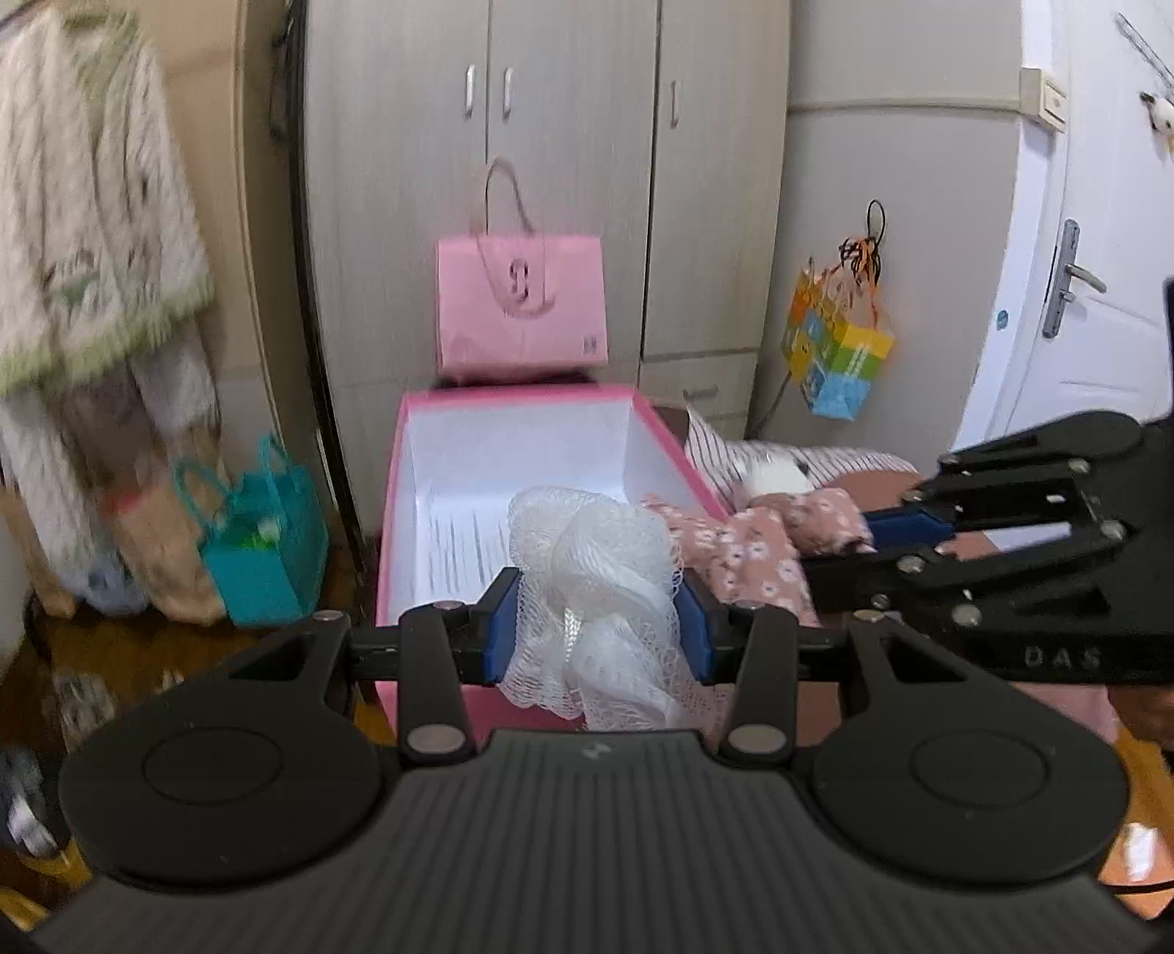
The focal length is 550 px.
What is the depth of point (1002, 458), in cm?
16.1
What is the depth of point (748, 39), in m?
0.932
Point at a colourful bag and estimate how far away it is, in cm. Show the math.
Position in the image: (519, 303)
Edges: (437, 269), (603, 267)
Span in the image = √((603 - 437)² + (269 - 267)²) = 166 px
Physical span ≈ 31.1 cm
Distance from the camera = focal length · physical span / span in the image = 550 · 31.1 / 166 = 103.0 cm
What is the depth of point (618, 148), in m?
0.993
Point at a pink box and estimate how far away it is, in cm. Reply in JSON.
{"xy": [470, 448], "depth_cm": 47.4}
